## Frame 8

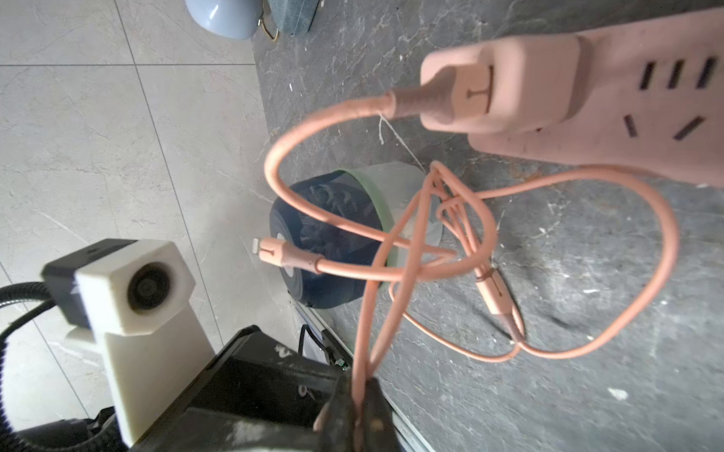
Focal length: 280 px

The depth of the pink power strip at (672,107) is 0.088 m.
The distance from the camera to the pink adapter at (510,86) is 0.084 m.
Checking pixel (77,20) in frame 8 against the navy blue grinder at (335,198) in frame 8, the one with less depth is the navy blue grinder at (335,198) in frame 8.
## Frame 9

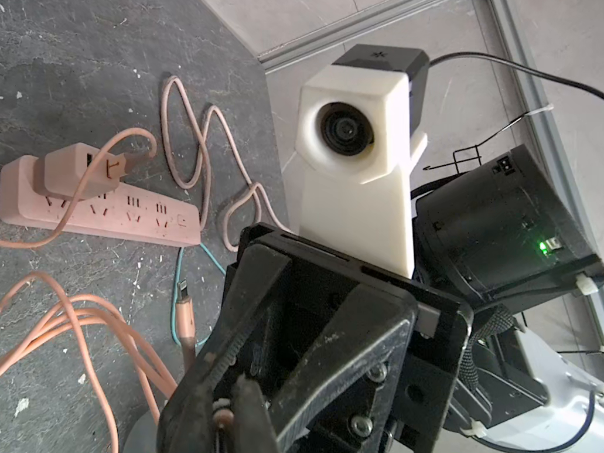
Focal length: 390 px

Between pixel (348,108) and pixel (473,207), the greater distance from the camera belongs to pixel (473,207).
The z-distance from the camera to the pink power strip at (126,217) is 0.330 m.
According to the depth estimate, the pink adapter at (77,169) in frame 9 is 0.232 m from the camera.
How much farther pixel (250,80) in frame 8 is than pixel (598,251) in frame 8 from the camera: 0.428 m.
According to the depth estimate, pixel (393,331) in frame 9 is 0.142 m from the camera.
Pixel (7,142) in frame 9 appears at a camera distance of 0.255 m.
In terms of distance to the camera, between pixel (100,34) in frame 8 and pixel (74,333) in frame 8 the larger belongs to pixel (100,34) in frame 8.
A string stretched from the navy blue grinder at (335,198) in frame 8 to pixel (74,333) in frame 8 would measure 0.132 m.
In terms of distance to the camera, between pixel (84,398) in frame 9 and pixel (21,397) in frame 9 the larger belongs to pixel (84,398) in frame 9.
